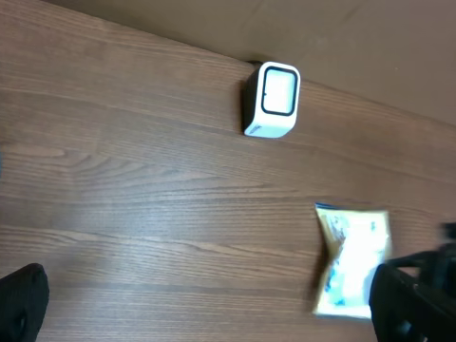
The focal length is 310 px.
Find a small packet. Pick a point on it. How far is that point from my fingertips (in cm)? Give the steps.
Where the fingertips would meet: pixel (200, 281), depth ~ 9.5 cm
Small packet: pixel (355, 229), depth ~ 65.7 cm
Forward = object depth - fingertip depth = 65.7 - 9.5 = 56.2 cm
Right of the fingertips ~ 32.7 cm
Down from the fingertips ~ 8.9 cm
Straight-line distance = sqrt(forward**2 + right**2 + down**2) = sqrt(56.2**2 + 32.7**2 + 8.9**2) = 65.6 cm
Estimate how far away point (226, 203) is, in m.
0.563
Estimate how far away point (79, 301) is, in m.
0.446
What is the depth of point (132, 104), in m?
0.539
